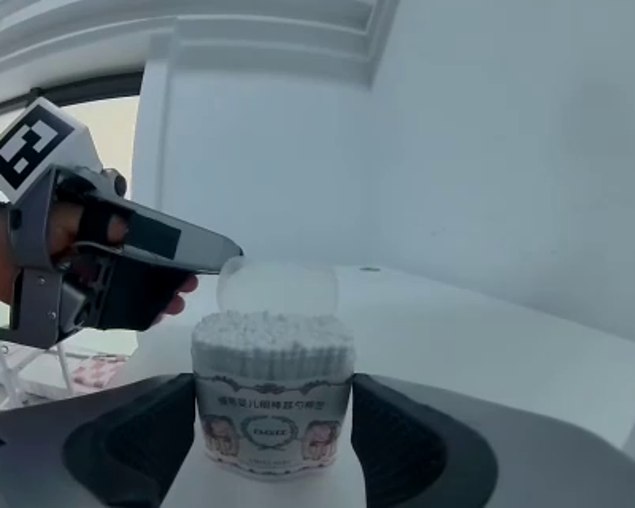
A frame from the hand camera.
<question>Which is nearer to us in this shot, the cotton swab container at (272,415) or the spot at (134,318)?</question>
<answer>cotton swab container at (272,415)</answer>
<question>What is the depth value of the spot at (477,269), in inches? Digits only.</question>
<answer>22.6</answer>
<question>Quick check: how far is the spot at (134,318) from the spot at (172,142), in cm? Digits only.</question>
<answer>96.0</answer>
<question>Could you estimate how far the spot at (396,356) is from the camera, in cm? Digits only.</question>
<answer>24.0</answer>
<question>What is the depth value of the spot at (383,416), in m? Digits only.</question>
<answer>0.069</answer>
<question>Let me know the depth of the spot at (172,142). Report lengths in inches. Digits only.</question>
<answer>32.3</answer>
